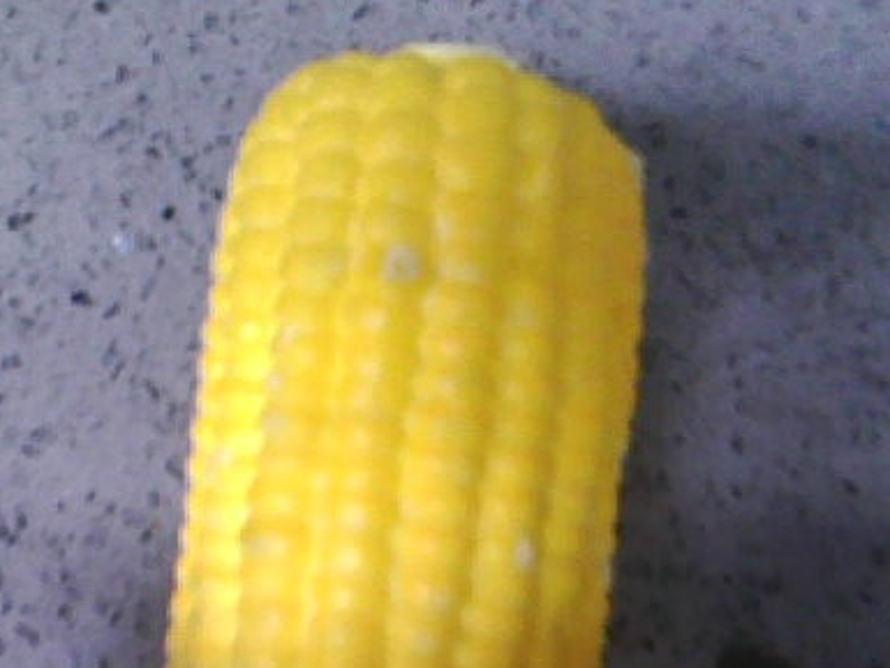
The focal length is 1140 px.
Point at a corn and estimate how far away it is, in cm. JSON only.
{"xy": [414, 405], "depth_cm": 11.5}
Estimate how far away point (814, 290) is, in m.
0.164
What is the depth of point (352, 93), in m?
0.121
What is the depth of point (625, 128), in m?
0.166
